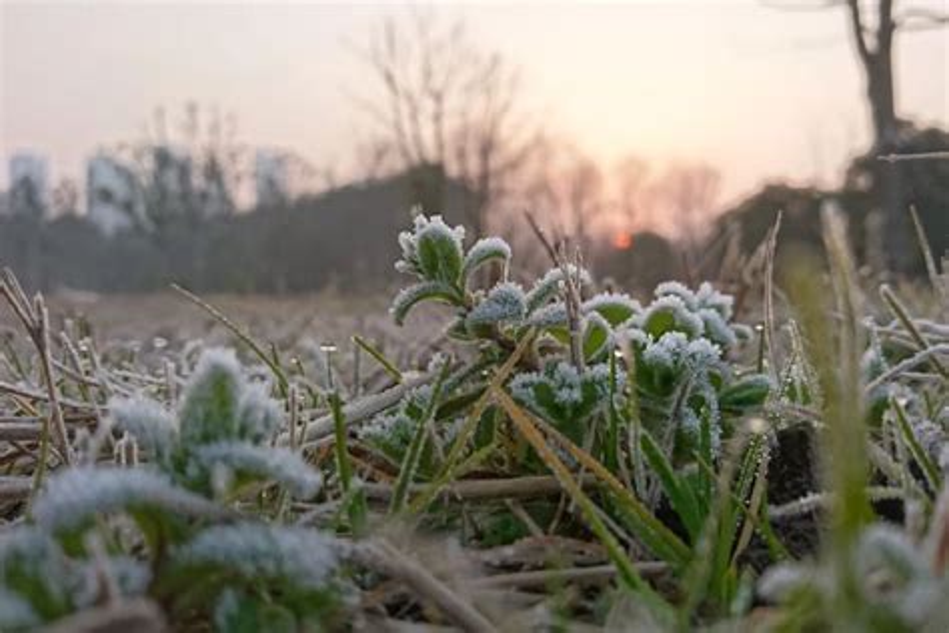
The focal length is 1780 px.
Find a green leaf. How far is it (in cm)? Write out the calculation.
Location: (673, 487)
Edges: (643, 431), (699, 533)
Span in pixels = √((699 - 643)² + (533 - 431)²) = 116 px
Physical span ≈ 1.8 cm
Depth = focal length · physical span / span in pixels = 1780 · 1.8 / 116 = 27.6 cm
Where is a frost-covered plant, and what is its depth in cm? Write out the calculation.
Location: (217, 433)
Edges: (117, 401), (319, 475)
Span in pixels = √((319 - 117)² + (475 - 401)²) = 215 px
Physical span ≈ 3.0 cm
Depth = focal length · physical span / span in pixels = 1780 · 3.0 / 215 = 24.8 cm
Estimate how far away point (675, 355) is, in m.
0.31
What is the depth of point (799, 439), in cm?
33.3
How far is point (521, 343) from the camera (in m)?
0.33
